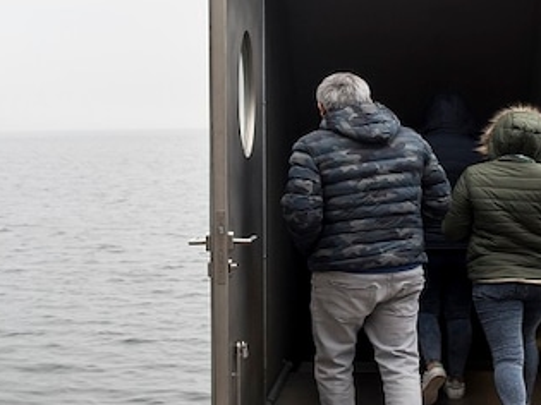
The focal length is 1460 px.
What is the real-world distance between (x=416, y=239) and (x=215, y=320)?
110 cm

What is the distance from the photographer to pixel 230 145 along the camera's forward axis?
530 cm

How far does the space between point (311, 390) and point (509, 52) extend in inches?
82.0

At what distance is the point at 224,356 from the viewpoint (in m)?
5.27

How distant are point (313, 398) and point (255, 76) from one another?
1875 millimetres

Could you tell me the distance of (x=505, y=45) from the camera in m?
7.75

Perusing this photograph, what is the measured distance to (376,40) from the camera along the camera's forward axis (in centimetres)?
789

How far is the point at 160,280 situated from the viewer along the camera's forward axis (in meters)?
28.1

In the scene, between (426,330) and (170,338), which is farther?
(170,338)

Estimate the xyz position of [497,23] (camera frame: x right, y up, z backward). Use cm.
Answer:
(120, 95, -766)

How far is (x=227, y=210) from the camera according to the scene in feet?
17.2

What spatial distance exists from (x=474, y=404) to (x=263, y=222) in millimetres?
1445

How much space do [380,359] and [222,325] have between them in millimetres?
968

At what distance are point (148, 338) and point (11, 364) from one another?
217 centimetres

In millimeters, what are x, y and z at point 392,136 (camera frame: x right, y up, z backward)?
(489, 265, -5834)

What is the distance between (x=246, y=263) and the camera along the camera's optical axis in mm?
5801

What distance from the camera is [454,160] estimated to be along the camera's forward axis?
7.23 meters

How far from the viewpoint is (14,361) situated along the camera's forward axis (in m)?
19.8

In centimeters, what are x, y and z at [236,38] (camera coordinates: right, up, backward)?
(-12, 60, -542)
